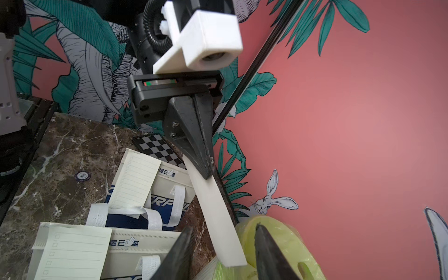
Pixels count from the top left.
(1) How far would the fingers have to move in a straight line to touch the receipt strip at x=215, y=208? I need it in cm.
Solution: 6.3 cm.
